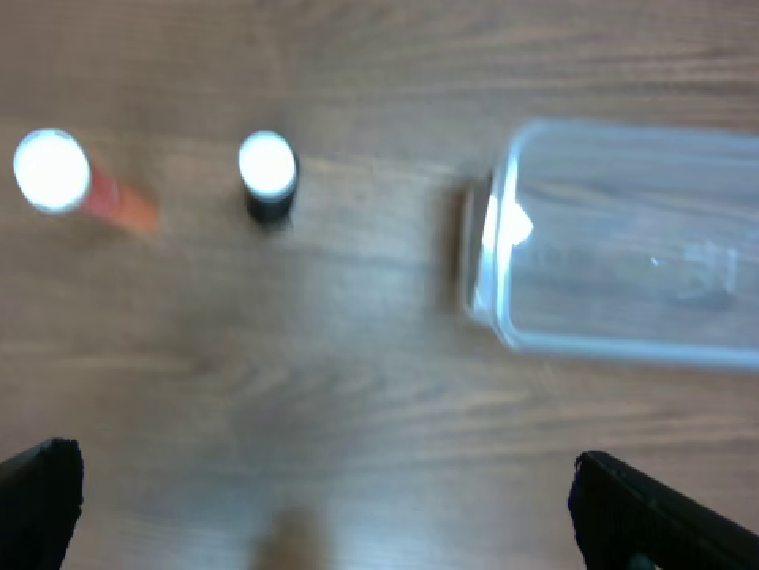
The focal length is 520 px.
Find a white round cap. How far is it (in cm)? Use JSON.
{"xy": [49, 159], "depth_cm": 24.4}
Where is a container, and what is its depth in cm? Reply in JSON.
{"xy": [647, 228], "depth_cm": 39.1}
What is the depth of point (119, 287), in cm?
37.6
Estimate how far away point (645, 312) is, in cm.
39.0
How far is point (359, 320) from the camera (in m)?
0.382
